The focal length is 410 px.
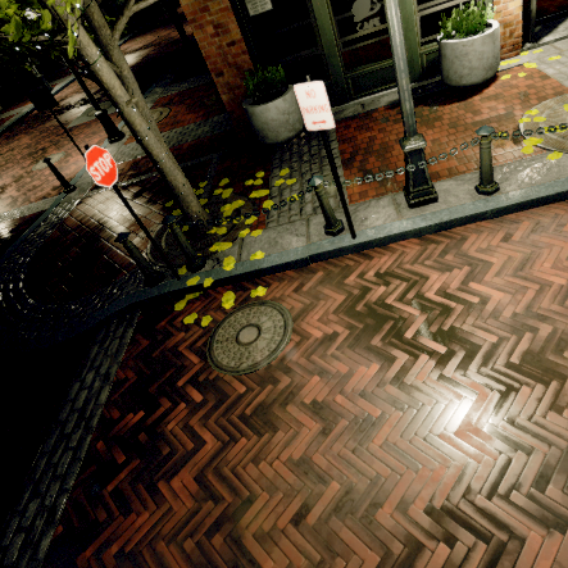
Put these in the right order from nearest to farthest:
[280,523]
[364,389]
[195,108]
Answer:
[280,523]
[364,389]
[195,108]

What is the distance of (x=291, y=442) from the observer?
12.1ft

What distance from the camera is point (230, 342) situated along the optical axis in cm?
481

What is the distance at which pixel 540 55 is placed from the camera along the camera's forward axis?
705 cm

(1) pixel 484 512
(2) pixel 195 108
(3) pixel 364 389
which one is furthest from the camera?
(2) pixel 195 108

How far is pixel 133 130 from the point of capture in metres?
5.11

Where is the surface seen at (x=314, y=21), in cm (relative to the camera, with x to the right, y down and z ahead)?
(58, -487, 727)

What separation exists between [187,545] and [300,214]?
410 cm

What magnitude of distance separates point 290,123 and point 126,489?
20.7 ft

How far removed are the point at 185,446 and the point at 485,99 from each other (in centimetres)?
692

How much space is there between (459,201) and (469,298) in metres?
1.50

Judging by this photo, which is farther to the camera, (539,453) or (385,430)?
(385,430)

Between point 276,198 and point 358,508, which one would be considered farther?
point 276,198

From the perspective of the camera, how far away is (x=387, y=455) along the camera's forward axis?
131 inches

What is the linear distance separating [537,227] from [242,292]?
3605mm

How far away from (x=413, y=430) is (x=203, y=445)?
1.94 meters

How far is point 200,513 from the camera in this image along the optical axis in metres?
3.57

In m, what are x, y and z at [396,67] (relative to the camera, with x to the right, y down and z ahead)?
(1.20, -2.30, 4.13)

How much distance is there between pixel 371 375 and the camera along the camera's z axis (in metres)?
3.88

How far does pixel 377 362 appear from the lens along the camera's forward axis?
3.95 meters

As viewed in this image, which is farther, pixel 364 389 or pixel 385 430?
pixel 364 389

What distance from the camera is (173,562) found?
133 inches

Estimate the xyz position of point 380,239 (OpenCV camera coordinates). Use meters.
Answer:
(1.21, -0.57, 5.01)
